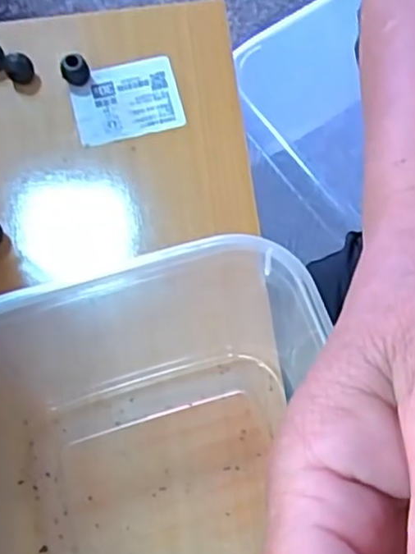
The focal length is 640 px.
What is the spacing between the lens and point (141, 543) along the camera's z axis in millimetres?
286

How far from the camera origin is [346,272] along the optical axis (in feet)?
1.376

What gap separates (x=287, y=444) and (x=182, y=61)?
0.331 metres

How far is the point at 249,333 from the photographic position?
0.324 metres

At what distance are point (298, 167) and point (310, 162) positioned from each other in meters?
0.015

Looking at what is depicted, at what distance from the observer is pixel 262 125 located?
2.314ft

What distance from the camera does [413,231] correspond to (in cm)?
15.4

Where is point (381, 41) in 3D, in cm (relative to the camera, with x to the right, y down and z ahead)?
(6.1, -7.8, 23.8)

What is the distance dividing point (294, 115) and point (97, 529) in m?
0.531

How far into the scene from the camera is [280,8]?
112.3 cm

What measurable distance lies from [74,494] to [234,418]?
84mm

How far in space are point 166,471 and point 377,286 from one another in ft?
0.639

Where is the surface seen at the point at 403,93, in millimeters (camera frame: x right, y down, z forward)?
(59, -53, 203)

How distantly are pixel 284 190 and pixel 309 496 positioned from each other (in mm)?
580

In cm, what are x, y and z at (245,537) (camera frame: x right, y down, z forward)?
(1.7, 12.1, 28.1)

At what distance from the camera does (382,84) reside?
0.219 m

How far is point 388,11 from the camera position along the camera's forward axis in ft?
0.795

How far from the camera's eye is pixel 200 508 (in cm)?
29.2
